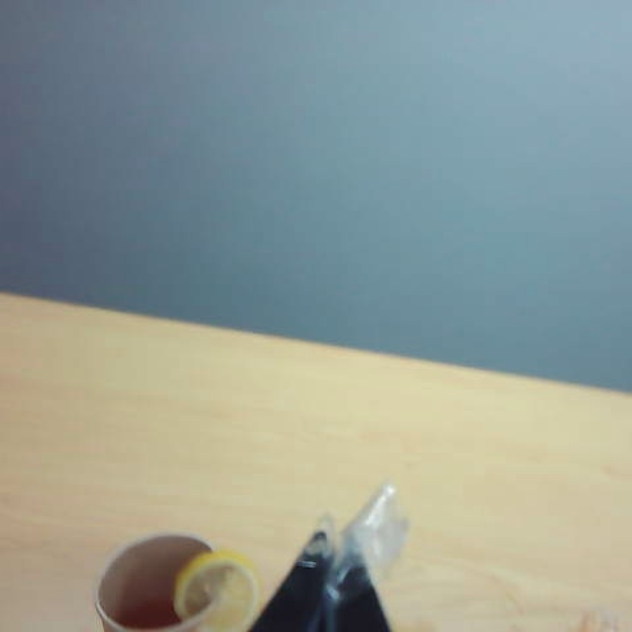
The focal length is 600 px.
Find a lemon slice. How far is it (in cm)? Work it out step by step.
Position in the image: (219, 578)
Opposite edges: (175, 591), (257, 591)
Apparent size = 257 - 175 = 82 px
Actual size ~ 4.9 cm
Depth = focal length * actual size / apparent size = 600 * 4.9 / 82 = 35.9 cm
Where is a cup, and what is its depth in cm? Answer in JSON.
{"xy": [134, 591], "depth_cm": 39.6}
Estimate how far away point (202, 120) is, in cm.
123.3
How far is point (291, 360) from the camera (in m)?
0.798
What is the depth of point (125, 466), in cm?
57.3
